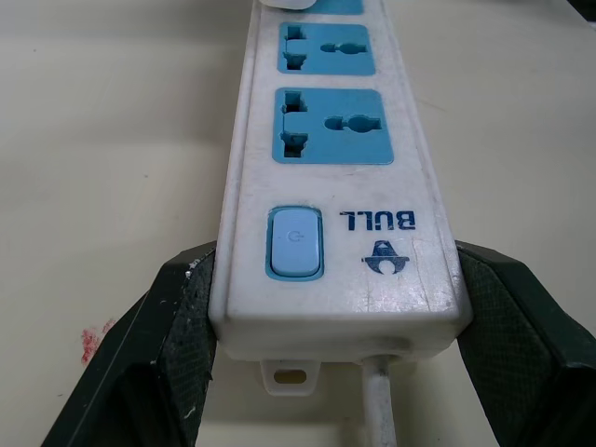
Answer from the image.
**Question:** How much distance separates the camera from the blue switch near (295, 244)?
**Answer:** 8.3 cm

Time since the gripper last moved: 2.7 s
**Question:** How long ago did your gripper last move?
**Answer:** 2.7 seconds ago

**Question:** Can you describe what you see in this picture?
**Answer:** A white power strip with blue sockets and a blue switch sits between two dark gripper fingers above a pale surface.

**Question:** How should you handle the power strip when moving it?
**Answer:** Grip it by its plastic body and avoid pulling on the cord.

